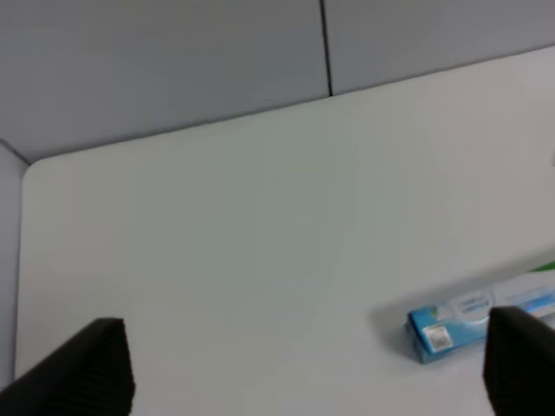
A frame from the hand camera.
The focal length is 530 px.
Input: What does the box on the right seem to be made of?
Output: Thin cardboard
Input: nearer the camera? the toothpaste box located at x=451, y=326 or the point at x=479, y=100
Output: toothpaste box located at x=451, y=326
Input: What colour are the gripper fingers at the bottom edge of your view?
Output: The gripper fingers are black.
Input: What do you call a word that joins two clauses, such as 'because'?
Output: A word that joins two clauses is called a conjunction.
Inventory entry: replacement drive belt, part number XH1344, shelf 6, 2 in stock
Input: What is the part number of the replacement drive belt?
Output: XH1344
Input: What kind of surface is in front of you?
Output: A plain, pale tabletop
